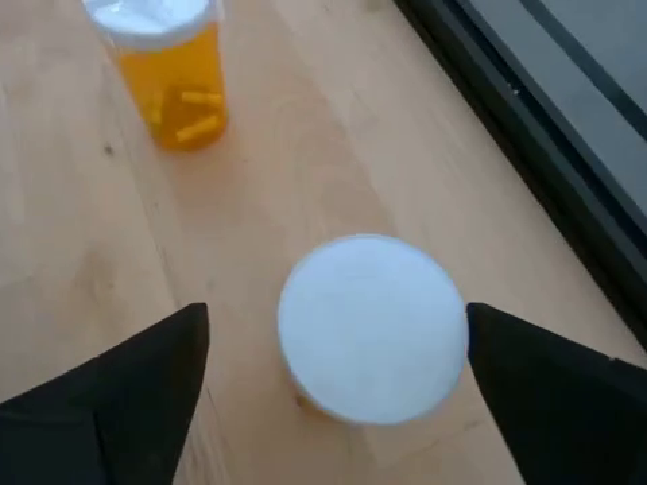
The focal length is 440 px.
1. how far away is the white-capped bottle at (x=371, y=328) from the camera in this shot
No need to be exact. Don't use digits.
Four inches.
